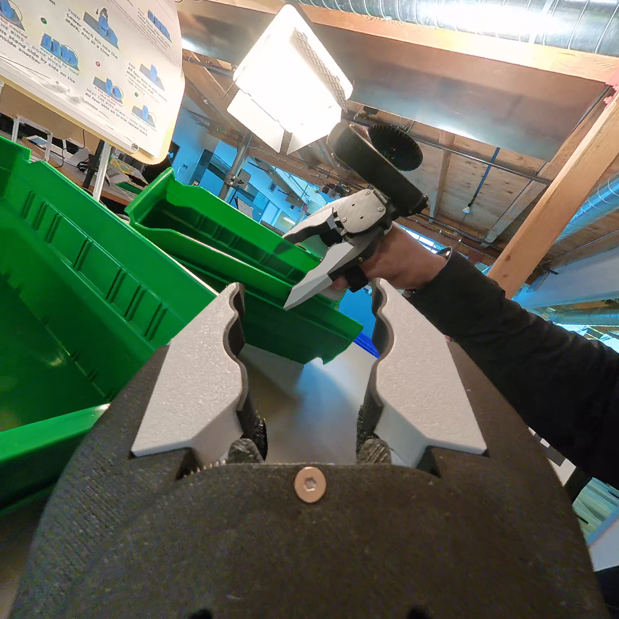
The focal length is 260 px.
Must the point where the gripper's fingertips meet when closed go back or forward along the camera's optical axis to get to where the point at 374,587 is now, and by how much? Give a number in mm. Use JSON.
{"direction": "back", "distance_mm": 113}

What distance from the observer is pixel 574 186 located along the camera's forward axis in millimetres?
1490

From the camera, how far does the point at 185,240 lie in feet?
0.81

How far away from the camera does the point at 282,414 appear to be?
26.6 cm

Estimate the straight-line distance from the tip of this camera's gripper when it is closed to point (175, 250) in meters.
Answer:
0.17

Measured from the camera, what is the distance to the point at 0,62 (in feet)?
1.15

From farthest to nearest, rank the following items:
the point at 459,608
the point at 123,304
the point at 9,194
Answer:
the point at 9,194 → the point at 123,304 → the point at 459,608

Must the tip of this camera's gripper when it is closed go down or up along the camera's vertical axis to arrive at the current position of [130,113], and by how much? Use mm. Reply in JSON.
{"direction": "up", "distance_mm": 366}

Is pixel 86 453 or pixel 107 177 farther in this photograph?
pixel 107 177

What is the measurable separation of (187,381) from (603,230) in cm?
558.6

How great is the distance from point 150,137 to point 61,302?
0.52 meters

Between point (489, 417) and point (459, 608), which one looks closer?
point (459, 608)

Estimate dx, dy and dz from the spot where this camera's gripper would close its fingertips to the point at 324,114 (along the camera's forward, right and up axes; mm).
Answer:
(528, 40, 493)

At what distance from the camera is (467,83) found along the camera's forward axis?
1949mm

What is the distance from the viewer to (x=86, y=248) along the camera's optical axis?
0.635 feet

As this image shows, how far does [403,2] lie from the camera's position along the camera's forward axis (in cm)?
158.3

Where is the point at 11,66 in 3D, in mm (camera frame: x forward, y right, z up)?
(361, -414, 337)

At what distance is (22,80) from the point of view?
14.67 inches

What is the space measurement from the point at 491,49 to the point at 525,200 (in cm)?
246.2

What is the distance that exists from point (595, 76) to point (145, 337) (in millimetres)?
2772

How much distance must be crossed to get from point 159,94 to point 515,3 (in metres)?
1.94

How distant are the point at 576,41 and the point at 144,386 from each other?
2.29m

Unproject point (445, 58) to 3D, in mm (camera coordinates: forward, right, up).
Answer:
(2009, 1048, 1941)

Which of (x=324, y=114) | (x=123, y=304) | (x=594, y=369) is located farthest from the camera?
(x=324, y=114)

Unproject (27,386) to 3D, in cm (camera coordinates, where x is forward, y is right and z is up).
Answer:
(15.3, -16.6, -4.5)

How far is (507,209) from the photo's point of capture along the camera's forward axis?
4072mm

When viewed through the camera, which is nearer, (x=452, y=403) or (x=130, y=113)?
(x=452, y=403)
